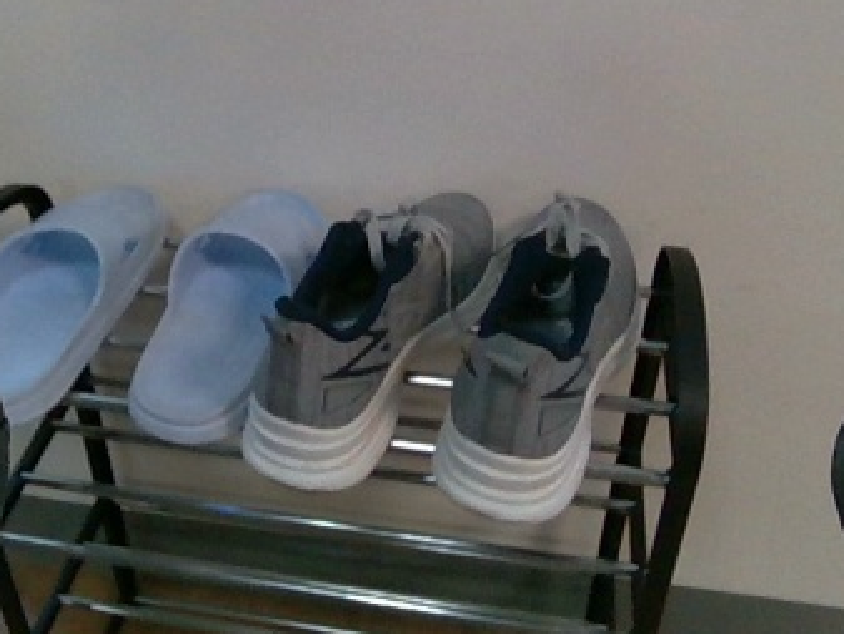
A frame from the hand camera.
Q: After going 65 cm forward, am I still short of the grey sneaker at (394, 271)?
A: No
